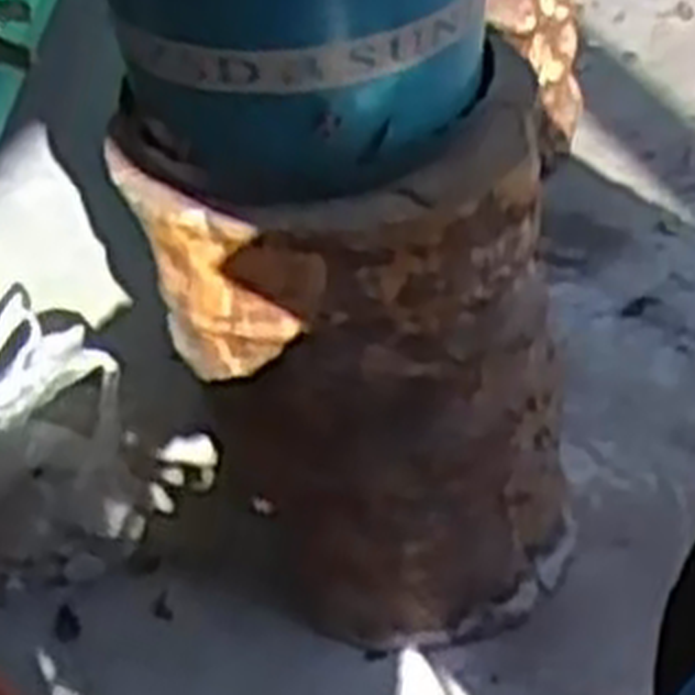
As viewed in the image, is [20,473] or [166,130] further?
[20,473]

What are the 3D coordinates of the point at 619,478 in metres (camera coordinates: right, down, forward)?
(0.171, 0.082, 0.968)

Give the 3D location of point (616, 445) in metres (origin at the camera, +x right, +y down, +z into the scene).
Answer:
(0.173, 0.063, 0.988)

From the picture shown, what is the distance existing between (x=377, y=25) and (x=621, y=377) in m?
0.450

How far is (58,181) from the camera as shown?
127.4cm

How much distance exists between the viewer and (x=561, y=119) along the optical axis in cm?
118.6

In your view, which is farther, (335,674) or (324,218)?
(335,674)

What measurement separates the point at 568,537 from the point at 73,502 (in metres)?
0.301

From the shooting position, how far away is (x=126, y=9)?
2.232 feet

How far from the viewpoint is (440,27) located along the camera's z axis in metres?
0.682

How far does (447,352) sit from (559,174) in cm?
46.1

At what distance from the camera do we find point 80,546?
3.118 feet

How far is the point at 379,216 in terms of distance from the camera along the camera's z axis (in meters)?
0.705

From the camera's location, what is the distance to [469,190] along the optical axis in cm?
70.3

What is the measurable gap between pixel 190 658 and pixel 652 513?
11.44 inches

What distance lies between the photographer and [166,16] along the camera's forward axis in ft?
2.149

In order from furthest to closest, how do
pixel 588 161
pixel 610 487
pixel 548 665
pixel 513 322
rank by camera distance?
pixel 588 161
pixel 610 487
pixel 548 665
pixel 513 322

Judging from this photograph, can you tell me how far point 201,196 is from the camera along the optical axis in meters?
0.726

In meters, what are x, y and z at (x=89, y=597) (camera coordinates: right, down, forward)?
(-0.153, 0.147, 0.937)

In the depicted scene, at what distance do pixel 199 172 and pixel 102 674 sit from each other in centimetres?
33.1

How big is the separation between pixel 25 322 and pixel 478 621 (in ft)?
1.174

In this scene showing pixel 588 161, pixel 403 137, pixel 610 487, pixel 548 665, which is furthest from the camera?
pixel 588 161
